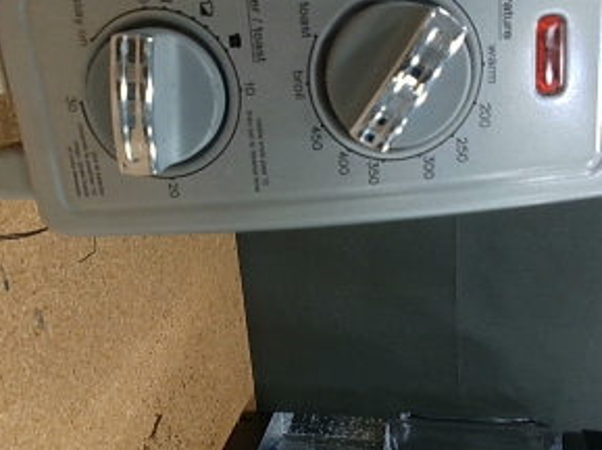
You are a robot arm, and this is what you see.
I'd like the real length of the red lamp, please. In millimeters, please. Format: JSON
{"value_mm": 19}
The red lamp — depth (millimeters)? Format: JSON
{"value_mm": 158}
